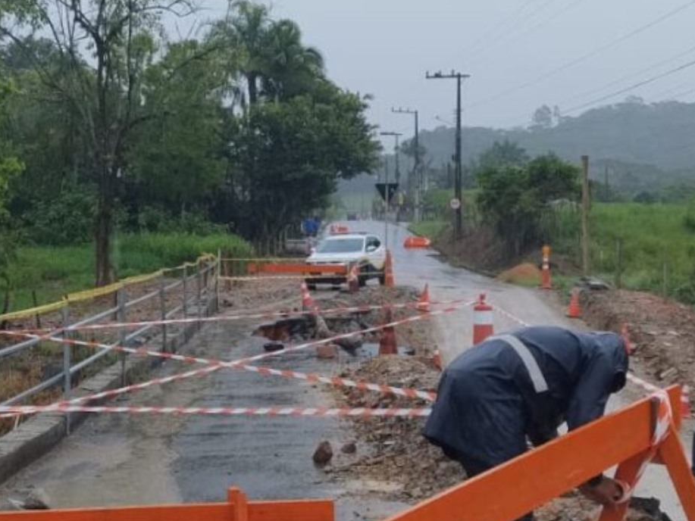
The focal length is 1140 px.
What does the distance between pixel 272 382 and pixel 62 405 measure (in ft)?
13.5

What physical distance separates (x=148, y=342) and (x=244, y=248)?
2503 cm

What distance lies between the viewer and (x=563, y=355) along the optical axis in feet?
17.1

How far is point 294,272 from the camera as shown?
31549 millimetres

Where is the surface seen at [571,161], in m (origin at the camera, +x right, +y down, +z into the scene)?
(8.90, -3.94, 45.01)

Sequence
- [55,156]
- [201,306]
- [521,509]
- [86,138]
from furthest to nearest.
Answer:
[55,156]
[86,138]
[201,306]
[521,509]

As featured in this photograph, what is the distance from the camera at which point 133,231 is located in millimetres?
44924

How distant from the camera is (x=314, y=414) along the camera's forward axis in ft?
31.5

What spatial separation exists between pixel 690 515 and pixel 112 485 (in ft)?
15.1

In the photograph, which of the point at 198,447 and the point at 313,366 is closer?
the point at 198,447

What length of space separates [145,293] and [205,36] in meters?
7.83

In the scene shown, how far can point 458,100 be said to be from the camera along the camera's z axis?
196 feet

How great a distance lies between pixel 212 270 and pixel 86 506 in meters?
15.4

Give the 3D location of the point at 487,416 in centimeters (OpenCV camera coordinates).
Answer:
(63, 70, 512)

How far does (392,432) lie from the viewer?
10.0 m

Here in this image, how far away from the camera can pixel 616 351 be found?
5237mm

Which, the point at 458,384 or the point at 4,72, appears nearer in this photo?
the point at 458,384

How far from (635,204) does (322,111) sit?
16.9 metres

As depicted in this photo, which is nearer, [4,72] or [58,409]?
[58,409]

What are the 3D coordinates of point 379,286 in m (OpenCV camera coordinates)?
(0.79, 0.65, 28.29)

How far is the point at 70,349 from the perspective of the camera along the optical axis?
1127 cm

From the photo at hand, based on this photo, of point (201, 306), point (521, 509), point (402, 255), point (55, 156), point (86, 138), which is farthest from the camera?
point (402, 255)

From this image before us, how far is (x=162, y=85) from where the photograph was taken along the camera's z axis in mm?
28815
